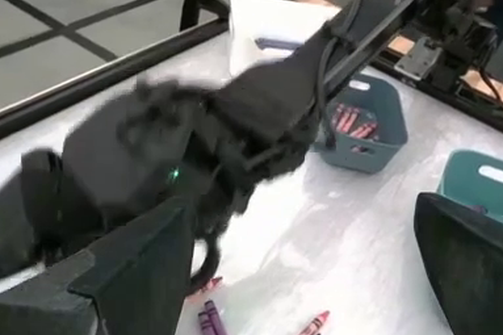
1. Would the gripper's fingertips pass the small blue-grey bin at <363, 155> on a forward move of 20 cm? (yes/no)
no
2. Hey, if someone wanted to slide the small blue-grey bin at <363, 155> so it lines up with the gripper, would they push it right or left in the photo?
left
